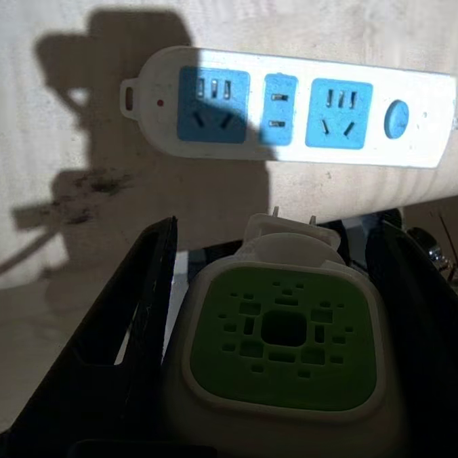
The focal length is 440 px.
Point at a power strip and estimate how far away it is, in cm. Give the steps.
Position in the image: (409, 81)
Opposite edges: (120, 95), (452, 128)
Span in pixels = sqrt((452 - 120)^2 + (128 - 95)^2) = 334 px
True span ≈ 18.5 cm
Depth = focal length * true span / span in pixels = 440 * 18.5 / 334 = 24.4 cm
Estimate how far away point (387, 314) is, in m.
0.098
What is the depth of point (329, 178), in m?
0.276
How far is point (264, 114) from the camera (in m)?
0.224
